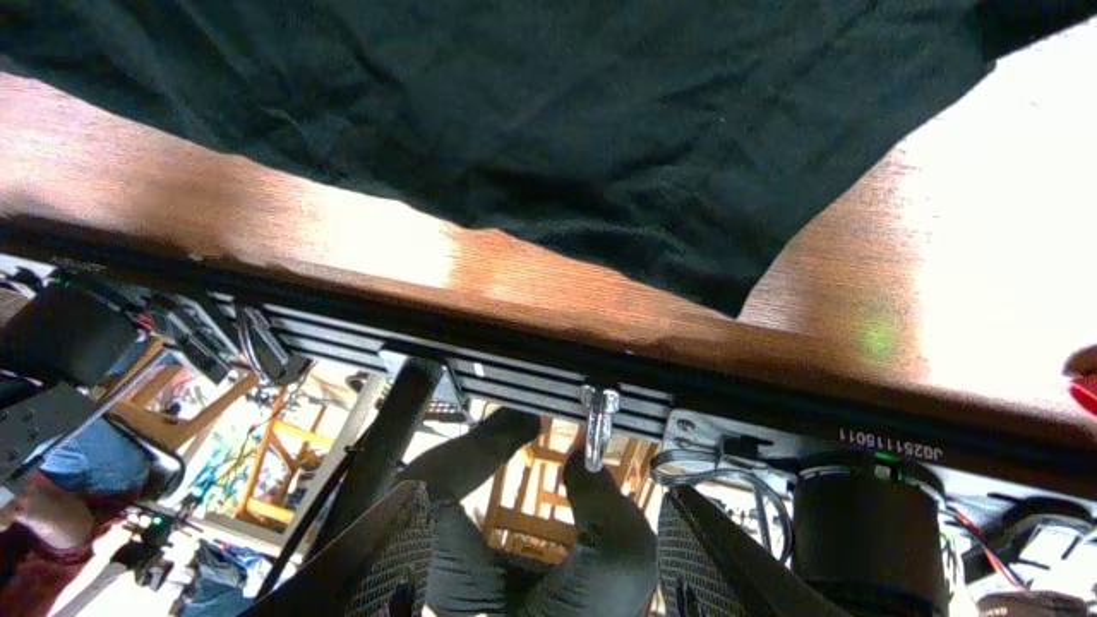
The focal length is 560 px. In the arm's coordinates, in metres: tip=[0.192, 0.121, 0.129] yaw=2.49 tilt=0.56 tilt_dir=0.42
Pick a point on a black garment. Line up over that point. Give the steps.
Black garment: pixel (641, 131)
Going straight down, the gripper lands at: (671, 84)
Offset right in the picture ≈ -0.006 m
Offset up in the picture ≈ -0.018 m
Picture right, in the arm's axes = (cos(yaw), sin(yaw)) = (cos(2.49), sin(2.49)) = (-0.795, 0.606)
Picture up, in the arm's axes = (-sin(yaw), cos(yaw)) = (-0.606, -0.795)
Move = offset right × picture right + offset up × picture up = -0.006 × (-0.795, 0.606) + (-0.018) × (-0.606, -0.795) = (0.016, 0.011) m
New position = tip + move = (0.192, 0.121) + (0.016, 0.011) = (0.208, 0.132) m
Distance to move = √(0.016² + 0.011²) = 0.019 m
Lined up to begin with (within 0.02 m)? 0.019 < 0.02, so yes
